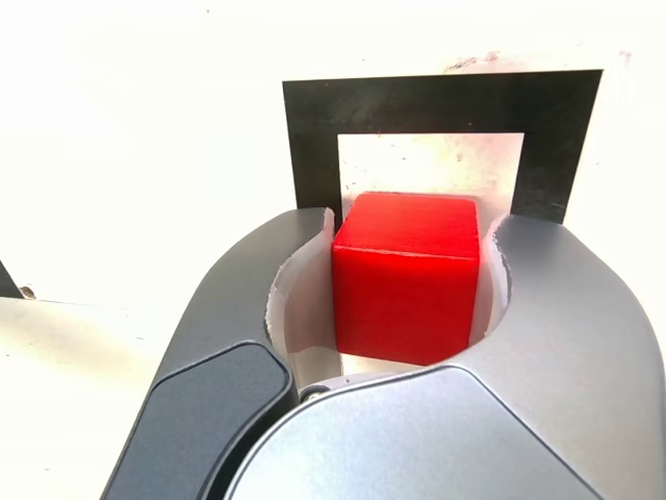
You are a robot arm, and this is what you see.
farther from lens, the red cube at [409, 276] or the surface at [161, 146]: the surface at [161, 146]
the surface at [221, 97] camera depth: 0.145 m
distance the red cube at [409, 276] to the surface at [221, 121]: 0.091 m
